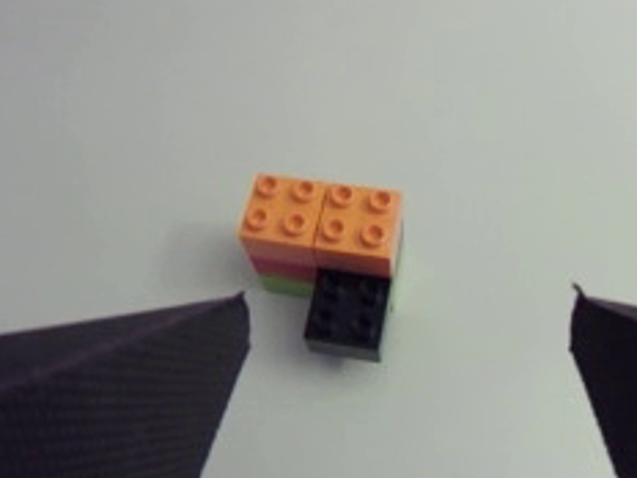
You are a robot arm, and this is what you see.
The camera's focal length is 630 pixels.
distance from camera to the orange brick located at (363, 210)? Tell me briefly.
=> It's roughly 25.3 cm from the lens.
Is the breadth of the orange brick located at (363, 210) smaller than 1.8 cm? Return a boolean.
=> false
